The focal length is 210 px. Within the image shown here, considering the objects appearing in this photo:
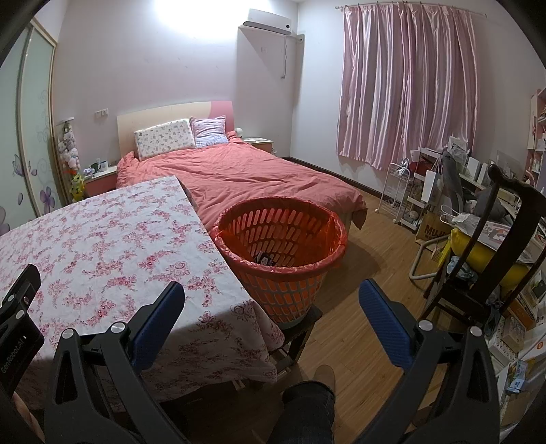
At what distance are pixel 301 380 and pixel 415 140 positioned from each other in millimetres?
2284

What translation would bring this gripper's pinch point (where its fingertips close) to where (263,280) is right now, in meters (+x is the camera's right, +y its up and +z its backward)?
(-0.016, -0.058, -0.204)

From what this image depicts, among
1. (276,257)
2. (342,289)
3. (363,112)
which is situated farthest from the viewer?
(363,112)

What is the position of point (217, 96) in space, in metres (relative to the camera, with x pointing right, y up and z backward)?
(-0.701, 1.609, -2.284)

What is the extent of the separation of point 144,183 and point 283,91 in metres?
2.940

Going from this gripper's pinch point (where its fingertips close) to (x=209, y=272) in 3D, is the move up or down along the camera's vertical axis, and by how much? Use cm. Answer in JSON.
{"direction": "down", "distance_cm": 3.7}

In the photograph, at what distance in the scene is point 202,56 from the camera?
188.5 centimetres

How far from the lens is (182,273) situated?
0.287m

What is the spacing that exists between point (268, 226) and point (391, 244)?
1.427 meters

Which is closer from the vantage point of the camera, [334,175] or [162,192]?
[162,192]

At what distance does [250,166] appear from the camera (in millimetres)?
1615

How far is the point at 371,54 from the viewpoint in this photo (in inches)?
65.47

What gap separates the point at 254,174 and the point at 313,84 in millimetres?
2197

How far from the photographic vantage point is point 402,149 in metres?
1.867

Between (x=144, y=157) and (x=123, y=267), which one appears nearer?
(x=123, y=267)

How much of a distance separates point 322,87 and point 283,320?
3034 millimetres

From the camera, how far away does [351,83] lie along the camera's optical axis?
207.6cm

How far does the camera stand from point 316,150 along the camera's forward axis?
2.981 metres

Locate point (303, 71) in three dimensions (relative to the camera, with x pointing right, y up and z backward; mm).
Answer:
(477, 2307, -2616)

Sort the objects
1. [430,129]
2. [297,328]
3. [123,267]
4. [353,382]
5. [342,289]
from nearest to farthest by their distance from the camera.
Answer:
[123,267] < [297,328] < [353,382] < [342,289] < [430,129]

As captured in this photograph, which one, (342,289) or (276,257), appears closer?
(276,257)

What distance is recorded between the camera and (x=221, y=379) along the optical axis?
30.1 cm

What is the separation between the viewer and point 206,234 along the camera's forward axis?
0.377 m

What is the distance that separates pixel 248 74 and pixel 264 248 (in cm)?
276.6

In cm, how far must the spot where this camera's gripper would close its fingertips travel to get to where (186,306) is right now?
16.9

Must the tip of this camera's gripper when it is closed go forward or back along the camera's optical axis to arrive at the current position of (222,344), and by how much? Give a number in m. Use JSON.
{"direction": "forward", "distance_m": 0.121}

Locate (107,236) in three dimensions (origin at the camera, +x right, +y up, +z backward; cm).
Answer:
(-34.9, -2.9, -34.3)
